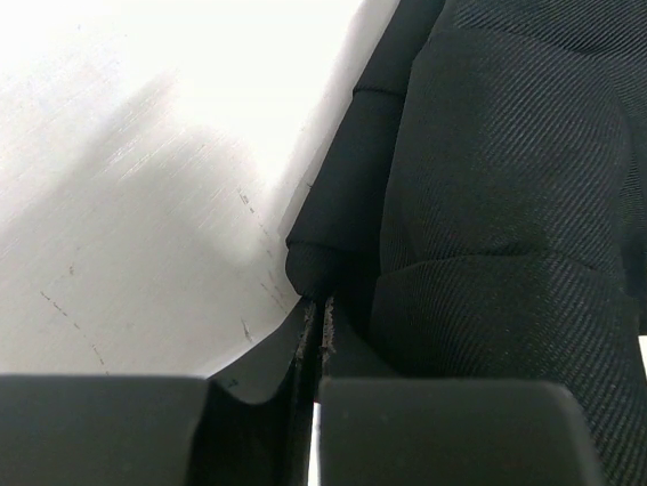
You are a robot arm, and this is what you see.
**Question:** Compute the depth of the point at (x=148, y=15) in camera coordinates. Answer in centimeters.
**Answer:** 10.3cm

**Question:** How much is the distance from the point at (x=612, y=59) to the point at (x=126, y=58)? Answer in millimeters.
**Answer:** 123mm

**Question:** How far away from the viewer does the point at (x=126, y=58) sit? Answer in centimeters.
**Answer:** 10.3cm

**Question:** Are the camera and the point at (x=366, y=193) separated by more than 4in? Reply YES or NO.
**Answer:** YES

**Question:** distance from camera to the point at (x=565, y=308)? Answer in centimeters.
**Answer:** 8.9cm

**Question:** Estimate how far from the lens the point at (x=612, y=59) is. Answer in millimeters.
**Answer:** 117mm

